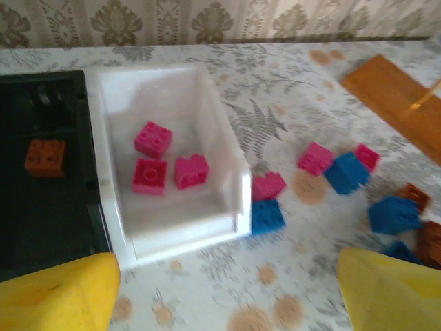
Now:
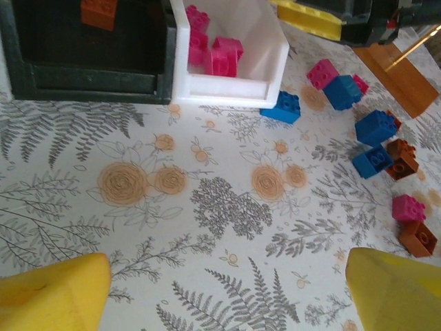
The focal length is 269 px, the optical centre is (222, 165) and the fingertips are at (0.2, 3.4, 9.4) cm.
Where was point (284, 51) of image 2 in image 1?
[245, 179]
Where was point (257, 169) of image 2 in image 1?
[235, 316]
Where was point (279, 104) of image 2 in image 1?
[256, 224]
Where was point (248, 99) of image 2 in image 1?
[213, 237]
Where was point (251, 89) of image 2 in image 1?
[214, 226]
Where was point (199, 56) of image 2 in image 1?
[156, 193]
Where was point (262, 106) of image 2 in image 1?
[235, 236]
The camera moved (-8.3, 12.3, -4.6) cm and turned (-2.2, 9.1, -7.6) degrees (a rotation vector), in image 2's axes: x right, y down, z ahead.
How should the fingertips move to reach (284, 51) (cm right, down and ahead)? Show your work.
In image 1: (245, 179)
Lens distortion: small
Corrected for the turn = (245, 179) rotated by (2.2, -9.1, 7.6) degrees = (201, 169)
Shift in y = 169 − 51 = 118 px
Pixels from centre = 169 − 165 = 4 px
Depth = (focal length × move down − pixels from centre × move ahead) / shift = (269 × 12.3 − 4 × (-4.6)) / 118 = (3308.7 − (-18.4)) / 118 = 3327.1 / 118 = 28.2 cm
Right of the camera = (x − centre x) × depth / focal length = (284 − 222) × 28.2 / 269 = 6.5 cm
Down from the camera = (y − centre y) × depth / focal length = (51 − 165) × 28.2 / 269 = -12.0 cm
From the fingertips = (right, down, depth) − fingertips = (6.5, -12.0, 28.2) − (0.2, 3.4, 9.4) = (6.3, -15.4, 18.8) cm
Between the fingers? no
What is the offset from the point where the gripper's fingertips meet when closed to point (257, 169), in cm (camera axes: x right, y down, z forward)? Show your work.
In image 1: (235, 316)
Lens distortion: small
Corrected for the turn = (235, 316) rotated by (2.2, -9.1, 7.6) degrees = (173, 302)
Shift in y = 302 − 169 = 133 px
Pixels from centre = 302 − 165 = 137 px
Depth = (focal length × move down − pixels from centre × move ahead) / shift = (269 × 12.3 − 137 × (-4.6)) / 133 = (3308.7 − (-630.2)) / 133 = 3938.9 / 133 = 29.6 cm
Right of the camera = (x − centre x) × depth / focal length = (257 − 222) × 29.6 / 269 = 3.9 cm
Down from the camera = (y − centre y) × depth / focal length = (169 − 165) × 29.6 / 269 = 0.4 cm
From the fingertips = (right, down, depth) − fingertips = (3.9, 0.4, 29.6) − (0.2, 3.4, 9.4) = (3.7, -3.0, 20.2) cm
Between the fingers? no
